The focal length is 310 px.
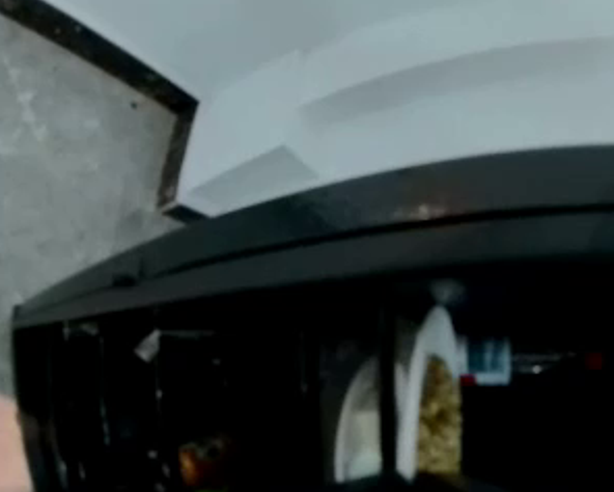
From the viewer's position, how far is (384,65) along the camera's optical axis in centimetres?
51.1

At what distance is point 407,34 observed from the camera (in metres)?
0.50

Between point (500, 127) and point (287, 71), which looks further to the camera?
point (287, 71)

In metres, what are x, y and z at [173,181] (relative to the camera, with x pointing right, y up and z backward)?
(-0.315, 0.155, -0.766)

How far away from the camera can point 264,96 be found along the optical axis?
648mm

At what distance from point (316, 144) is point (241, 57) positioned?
0.878 ft

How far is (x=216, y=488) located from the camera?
15.12 inches

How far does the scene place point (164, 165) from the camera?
31.94 inches

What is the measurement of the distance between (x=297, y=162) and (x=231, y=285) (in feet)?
1.69

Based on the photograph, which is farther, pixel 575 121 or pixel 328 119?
pixel 328 119

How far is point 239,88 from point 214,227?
684mm

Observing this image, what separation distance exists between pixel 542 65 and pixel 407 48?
22.3 centimetres

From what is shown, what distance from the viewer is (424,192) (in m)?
0.09

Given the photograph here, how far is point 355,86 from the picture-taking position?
54.0 cm

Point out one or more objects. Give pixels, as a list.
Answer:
- small plate (417,376)

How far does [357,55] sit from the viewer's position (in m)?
0.55

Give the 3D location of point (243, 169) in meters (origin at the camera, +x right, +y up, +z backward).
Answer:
(-0.123, 0.148, -0.636)

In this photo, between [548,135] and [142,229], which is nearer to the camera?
[548,135]
